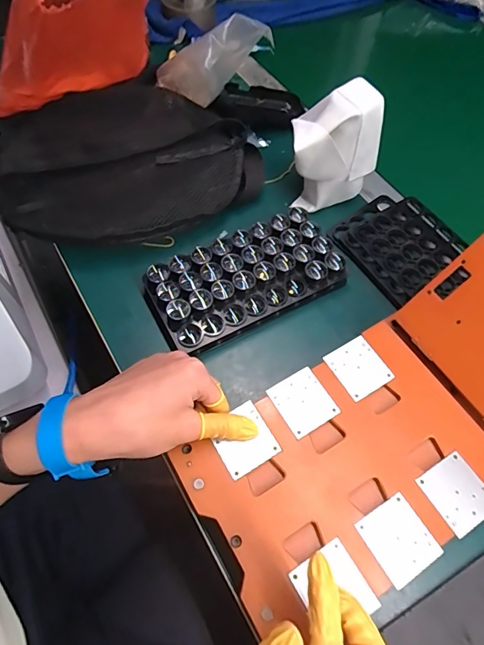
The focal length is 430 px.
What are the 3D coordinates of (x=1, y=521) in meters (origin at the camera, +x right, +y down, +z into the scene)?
(-0.257, 0.212, 0.460)

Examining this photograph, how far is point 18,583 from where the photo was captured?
1.425 ft

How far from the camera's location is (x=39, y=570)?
17.53 inches

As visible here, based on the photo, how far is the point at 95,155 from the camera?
486 millimetres

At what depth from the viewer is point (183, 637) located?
0.417m

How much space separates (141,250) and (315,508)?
303 millimetres

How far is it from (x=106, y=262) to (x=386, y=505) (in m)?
0.346

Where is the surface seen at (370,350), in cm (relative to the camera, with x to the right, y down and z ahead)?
(11.6, 2.5, 38.8)

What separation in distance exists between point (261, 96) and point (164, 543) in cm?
56.4

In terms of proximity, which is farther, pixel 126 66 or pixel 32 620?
pixel 126 66

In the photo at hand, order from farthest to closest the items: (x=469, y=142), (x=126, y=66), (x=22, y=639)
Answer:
(x=469, y=142) > (x=126, y=66) > (x=22, y=639)

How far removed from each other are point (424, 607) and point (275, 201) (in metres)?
0.421

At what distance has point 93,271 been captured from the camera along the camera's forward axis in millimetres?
450

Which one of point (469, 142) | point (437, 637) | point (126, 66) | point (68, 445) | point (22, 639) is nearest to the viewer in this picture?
point (68, 445)

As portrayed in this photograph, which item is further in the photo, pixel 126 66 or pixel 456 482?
pixel 126 66

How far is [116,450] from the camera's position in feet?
0.966

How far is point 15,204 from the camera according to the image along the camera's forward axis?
0.473 metres

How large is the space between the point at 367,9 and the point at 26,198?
70.3 centimetres

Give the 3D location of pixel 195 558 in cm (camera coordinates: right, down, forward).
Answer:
(-4.9, 24.7, 45.5)

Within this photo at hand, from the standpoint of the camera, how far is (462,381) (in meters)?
0.361

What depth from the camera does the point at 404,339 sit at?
391mm

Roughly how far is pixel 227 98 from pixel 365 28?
0.615 m

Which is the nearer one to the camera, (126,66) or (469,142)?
(126,66)
